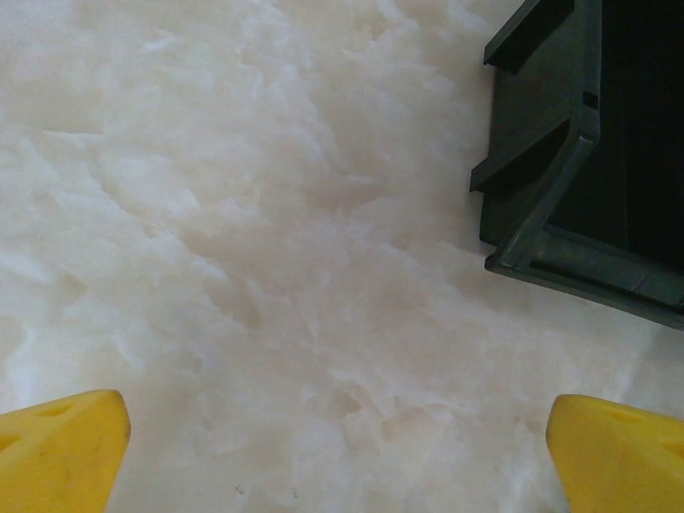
The spot at pixel (59, 242) — depth? Tell me briefly.
=> 16.5 cm from the camera.
distance camera the spot at pixel (38, 453)
Tell me briefly.
=> That's 6.7 cm.
What's the z-distance of the spot at pixel (665, 85) from the camera? Tell me briefly.
=> Close to 26.3 cm.
Am I right that the spot at pixel (208, 269) is closer to the camera than the spot at pixel (406, 175), or not?
=> Yes
how far away is the spot at pixel (215, 24) from the camera in this shot
Tell me briefly.
=> The spot at pixel (215, 24) sits about 21.6 cm away.
